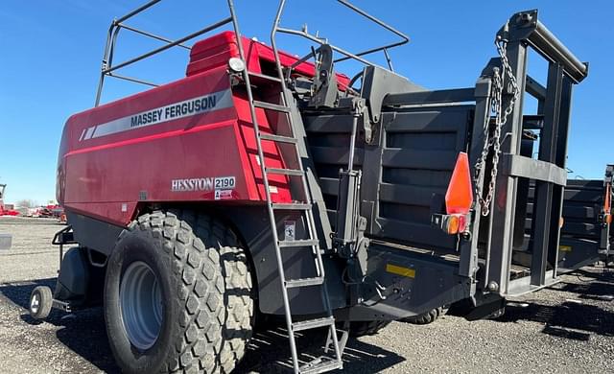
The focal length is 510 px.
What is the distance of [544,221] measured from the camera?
147 inches

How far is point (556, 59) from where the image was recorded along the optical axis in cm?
371

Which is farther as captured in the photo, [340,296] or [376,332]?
[376,332]

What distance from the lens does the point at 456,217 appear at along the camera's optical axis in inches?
112

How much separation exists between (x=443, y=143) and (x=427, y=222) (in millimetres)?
514

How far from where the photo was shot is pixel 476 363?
4.63 metres

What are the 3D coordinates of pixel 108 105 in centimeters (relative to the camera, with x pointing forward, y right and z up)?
(506, -196, 80)

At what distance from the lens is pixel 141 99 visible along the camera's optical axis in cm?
455

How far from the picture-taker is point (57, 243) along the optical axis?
6.27 m

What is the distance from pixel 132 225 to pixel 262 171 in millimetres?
1334

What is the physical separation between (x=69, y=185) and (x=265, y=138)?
3.14 metres

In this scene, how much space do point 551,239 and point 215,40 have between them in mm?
3160

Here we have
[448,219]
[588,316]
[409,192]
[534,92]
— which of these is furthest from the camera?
[588,316]

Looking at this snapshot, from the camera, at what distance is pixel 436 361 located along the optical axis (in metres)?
4.63

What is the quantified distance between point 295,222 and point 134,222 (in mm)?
1389

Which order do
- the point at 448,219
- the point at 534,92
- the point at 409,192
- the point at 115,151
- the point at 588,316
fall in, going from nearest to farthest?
the point at 448,219 < the point at 409,192 < the point at 534,92 < the point at 115,151 < the point at 588,316

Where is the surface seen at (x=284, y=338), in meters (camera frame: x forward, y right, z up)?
(5.18, -0.23, -1.54)

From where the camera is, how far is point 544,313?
23.1ft

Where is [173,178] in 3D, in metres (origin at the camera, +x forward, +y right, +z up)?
(4.04, -1.05, 0.06)

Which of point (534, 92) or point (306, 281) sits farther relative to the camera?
point (534, 92)

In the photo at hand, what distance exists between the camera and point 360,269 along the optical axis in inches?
138

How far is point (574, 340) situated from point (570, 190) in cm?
233
